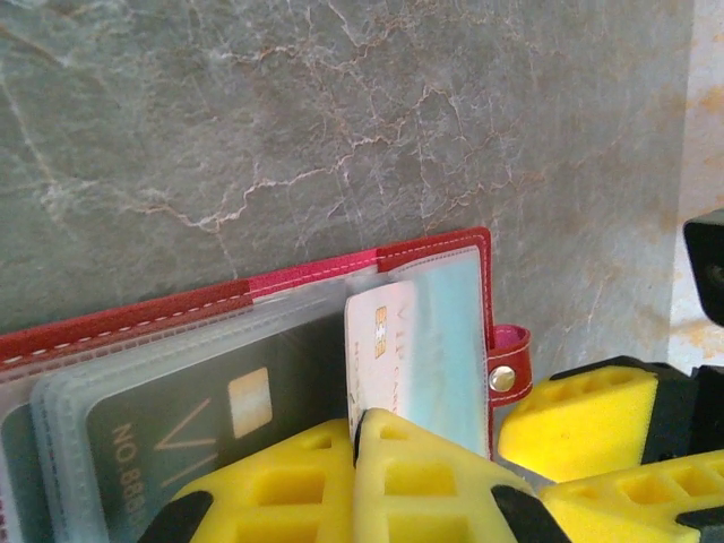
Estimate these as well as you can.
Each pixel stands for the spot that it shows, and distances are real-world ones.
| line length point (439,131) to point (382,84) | 2.9 centimeters |
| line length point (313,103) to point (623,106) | 28.9 centimeters |
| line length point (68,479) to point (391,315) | 7.4 centimeters |
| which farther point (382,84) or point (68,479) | point (382,84) |
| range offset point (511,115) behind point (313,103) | 7.5 centimeters |
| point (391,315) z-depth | 11.5 centimeters |
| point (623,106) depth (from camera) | 30.4 centimeters |
